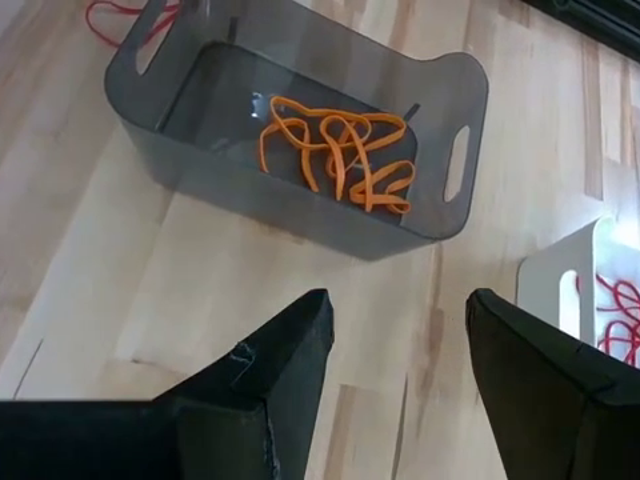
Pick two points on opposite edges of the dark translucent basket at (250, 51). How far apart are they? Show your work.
Actual size ≈ 19.7 cm
Edge pixels: (111, 64), (474, 174)
Apparent size = sqrt((474 - 111)^2 + (174 - 64)^2) = 379 px
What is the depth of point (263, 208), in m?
0.258
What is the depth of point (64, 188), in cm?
24.9
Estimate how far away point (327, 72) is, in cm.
32.4
